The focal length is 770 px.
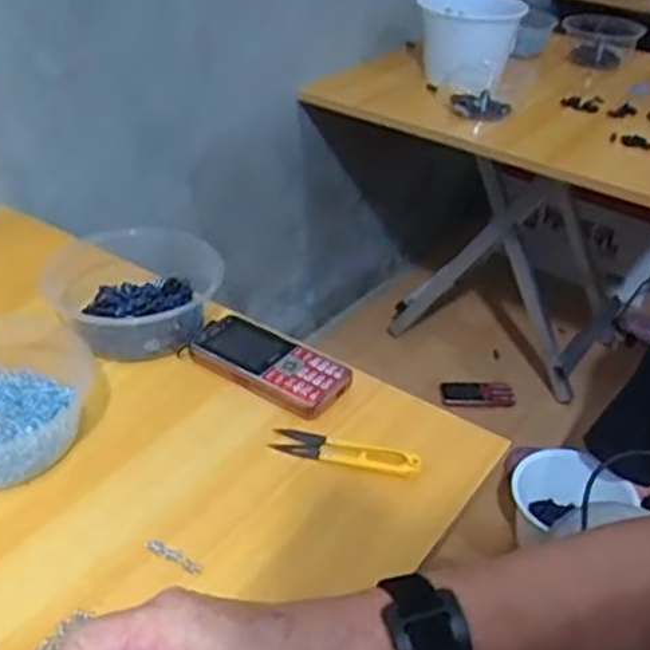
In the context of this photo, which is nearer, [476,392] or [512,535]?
[512,535]

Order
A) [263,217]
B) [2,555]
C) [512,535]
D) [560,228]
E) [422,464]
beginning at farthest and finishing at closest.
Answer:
1. [560,228]
2. [263,217]
3. [512,535]
4. [422,464]
5. [2,555]

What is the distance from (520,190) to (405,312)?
1.041 ft

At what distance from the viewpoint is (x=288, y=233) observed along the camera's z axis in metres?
1.384

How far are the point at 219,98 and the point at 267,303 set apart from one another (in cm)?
39.7

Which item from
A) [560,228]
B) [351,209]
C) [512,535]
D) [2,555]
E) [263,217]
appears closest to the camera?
[2,555]

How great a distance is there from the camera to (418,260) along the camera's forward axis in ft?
5.892

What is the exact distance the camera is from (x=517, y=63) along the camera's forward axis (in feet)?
4.350

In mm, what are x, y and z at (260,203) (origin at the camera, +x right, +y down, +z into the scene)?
(-108, -204, 1292)

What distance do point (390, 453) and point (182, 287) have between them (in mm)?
262

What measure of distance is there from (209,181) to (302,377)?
667mm

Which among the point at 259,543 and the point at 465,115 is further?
the point at 465,115

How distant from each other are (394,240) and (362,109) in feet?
1.863

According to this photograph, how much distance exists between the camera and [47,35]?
32.38 inches

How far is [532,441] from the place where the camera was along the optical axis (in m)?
1.375

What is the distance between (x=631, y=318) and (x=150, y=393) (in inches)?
47.80

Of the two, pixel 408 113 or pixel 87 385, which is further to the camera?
pixel 408 113

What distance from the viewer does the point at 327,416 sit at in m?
0.574

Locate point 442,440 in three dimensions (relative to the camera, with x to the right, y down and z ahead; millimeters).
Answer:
(89, 87, 577)

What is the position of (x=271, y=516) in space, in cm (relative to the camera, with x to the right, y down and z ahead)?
(-3.5, 12.4, 49.6)

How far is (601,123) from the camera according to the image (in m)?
1.114

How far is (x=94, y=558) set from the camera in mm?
467

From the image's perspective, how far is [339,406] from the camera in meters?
0.582
